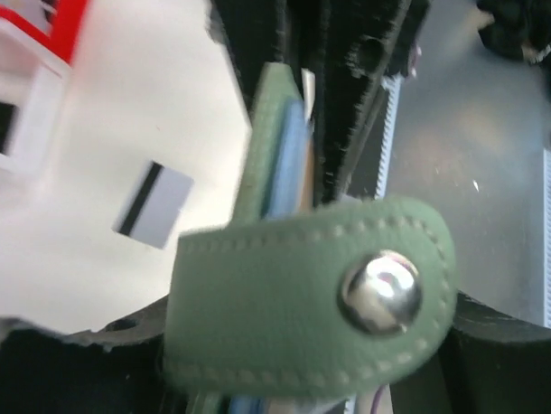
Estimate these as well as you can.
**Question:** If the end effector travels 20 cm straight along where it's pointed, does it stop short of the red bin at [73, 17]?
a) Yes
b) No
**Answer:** a)

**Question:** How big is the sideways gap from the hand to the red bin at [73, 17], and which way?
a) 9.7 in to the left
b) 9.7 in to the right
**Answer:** a)

